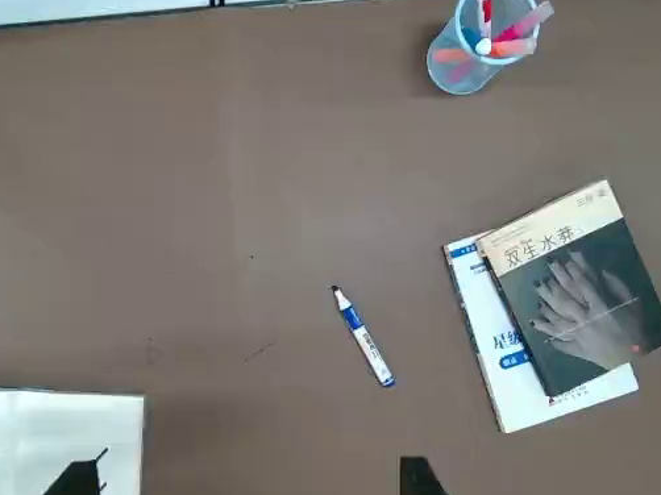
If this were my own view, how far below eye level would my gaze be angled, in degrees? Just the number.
82
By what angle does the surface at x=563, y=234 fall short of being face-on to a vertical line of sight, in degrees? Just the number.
3
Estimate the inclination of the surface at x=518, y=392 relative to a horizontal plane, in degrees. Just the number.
1
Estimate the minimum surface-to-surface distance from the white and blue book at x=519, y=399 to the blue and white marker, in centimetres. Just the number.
10.4
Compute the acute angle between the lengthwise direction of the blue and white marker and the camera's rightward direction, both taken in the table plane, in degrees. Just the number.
61
